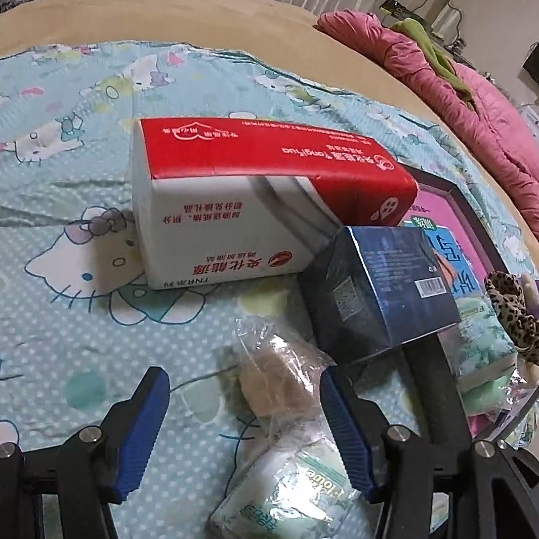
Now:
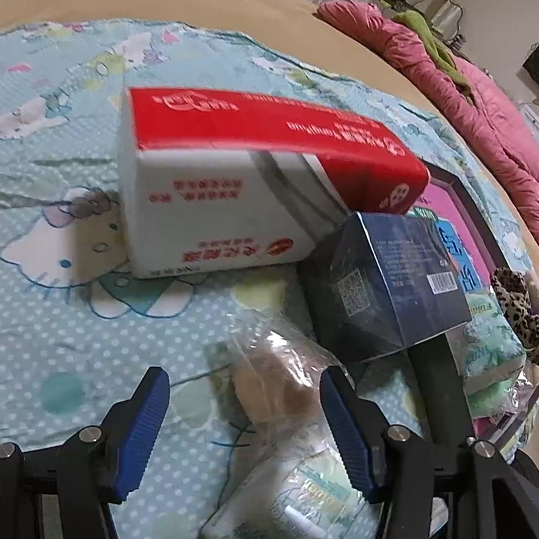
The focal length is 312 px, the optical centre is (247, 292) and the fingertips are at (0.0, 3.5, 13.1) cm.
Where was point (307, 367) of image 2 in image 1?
[306, 367]
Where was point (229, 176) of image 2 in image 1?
[231, 200]
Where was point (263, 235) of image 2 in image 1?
[264, 249]
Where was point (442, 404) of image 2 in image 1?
[439, 403]
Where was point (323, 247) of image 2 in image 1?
[320, 258]
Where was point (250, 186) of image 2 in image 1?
[249, 207]
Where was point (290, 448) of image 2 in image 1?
[289, 438]
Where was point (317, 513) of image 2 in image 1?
[316, 496]
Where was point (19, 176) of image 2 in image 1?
[41, 197]
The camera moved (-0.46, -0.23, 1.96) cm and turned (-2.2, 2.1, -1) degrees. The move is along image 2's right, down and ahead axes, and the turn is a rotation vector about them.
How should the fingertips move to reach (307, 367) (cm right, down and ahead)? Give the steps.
Same point in image 1: (306, 367)
Lens distortion: too large to triangulate
Depth ≈ 14.1 cm
Right of the camera = (x − centre x) × depth ÷ focal length = (307 − 247) × 14.1 ÷ 312 = 2.7 cm
Down from the camera = (y − centre y) × depth ÷ focal length = (367 − 292) × 14.1 ÷ 312 = 3.4 cm
From the fingertips = (right, down, depth) − fingertips = (2.7, 3.4, 14.1) − (0.0, 3.5, 13.1) = (2.7, -0.1, 1.0) cm
Would the fingertips close on that exact spot? maybe
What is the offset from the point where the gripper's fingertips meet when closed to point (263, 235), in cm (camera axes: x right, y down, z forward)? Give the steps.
Same point in image 1: (264, 249)
Lens distortion: small
Without the rotation = (264, 249) rotated by (2.2, -2.1, 1) degrees = (253, 237)
Shift in x = 253 − 263 = -10 px
Pixels from centre = 253 − 247 = 6 px
Depth = (focal length × move right − pixels from centre × move ahead) ÷ shift = (312 × (-0.46) − 6 × 1.96) ÷ (-10) = (-143.52 − 11.76) ÷ (-10) = -155.28 ÷ (-10) = 15.5 cm
Right of the camera = (x − centre x) × depth ÷ focal length = (263 − 247) × 15.5 ÷ 312 = 0.8 cm
Down from the camera = (y − centre y) × depth ÷ focal length = (235 − 292) × 15.5 ÷ 312 = -2.8 cm
From the fingertips = (right, down, depth) − fingertips = (0.8, -2.8, 15.5) − (0.0, 3.5, 13.1) = (0.8, -6.3, 2.4) cm
Would the fingertips close on that exact spot? no
